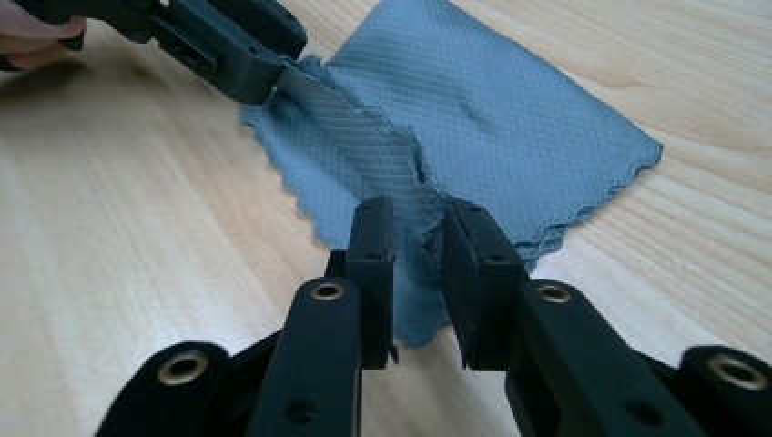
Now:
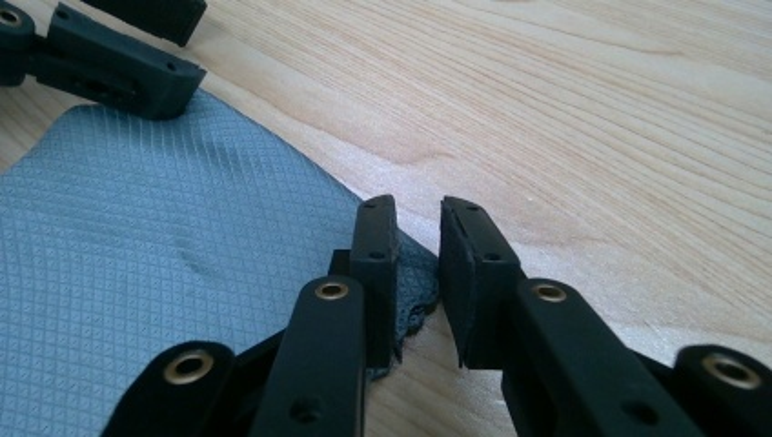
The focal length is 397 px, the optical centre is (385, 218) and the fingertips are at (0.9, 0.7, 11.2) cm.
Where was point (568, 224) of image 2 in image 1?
[756, 139]
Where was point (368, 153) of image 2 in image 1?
[583, 78]
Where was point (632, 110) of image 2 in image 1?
out of view
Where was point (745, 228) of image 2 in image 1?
out of view
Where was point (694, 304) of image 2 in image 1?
out of view
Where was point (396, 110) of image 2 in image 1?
[604, 53]
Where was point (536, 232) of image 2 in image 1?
[727, 140]
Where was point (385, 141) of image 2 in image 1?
[596, 72]
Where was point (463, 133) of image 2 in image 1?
[661, 73]
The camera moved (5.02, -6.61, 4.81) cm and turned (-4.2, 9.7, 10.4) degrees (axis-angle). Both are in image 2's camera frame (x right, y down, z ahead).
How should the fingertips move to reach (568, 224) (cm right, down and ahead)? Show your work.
Match in image 1: (756, 139)
Lens distortion: small
Corrected for the turn = (756, 139) rotated by (4.2, -9.7, -10.4) degrees = (633, 66)
Disparity in y = 66 − 224 = -158 px
Pixels from centre = 66 − 218 = -152 px
Depth = (focal length × move down − pixels from centre × move ahead) / disparity = (397 × (-6.61) − (-152) × 4.81) / (-158) = (-2624.17 − (-731.12)) / (-158) = -1893.05 / (-158) = 12.0 cm
Right of the camera = (x − centre x) × depth / focal length = (568 − 385) × 12.0 / 397 = 5.5 cm
Down from the camera = (y − centre y) × depth / focal length = (224 − 218) × 12.0 / 397 = 0.2 cm
From the fingertips = (right, down, depth) − fingertips = (5.5, 0.2, 12.0) − (0.9, 0.7, 11.2) = (4.6, -0.5, 0.8) cm
Would closing now pinch that exact spot? maybe
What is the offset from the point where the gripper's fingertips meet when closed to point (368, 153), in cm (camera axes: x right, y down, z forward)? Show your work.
Match in image 1: (583, 78)
Lens distortion: small
Corrected for the turn = (583, 78) rotated by (4.2, -9.7, -10.4) degrees = (480, 27)
Disparity in y = 27 − 153 = -126 px
Pixels from centre = 27 − 218 = -191 px
Depth = (focal length × move down − pixels from centre × move ahead) / disparity = (397 × (-6.61) − (-191) × 4.81) / (-126) = (-2624.17 − (-918.71)) / (-126) = -1705.46 / (-126) = 13.5 cm
Right of the camera = (x − centre x) × depth / focal length = (368 − 385) × 13.5 / 397 = -0.6 cm
Down from the camera = (y − centre y) × depth / focal length = (153 − 218) × 13.5 / 397 = -2.2 cm
From the fingertips = (right, down, depth) − fingertips = (-0.6, -2.2, 13.5) − (0.9, 0.7, 11.2) = (-1.5, -2.9, 2.3) cm
Would closing now pinch that exact spot? no
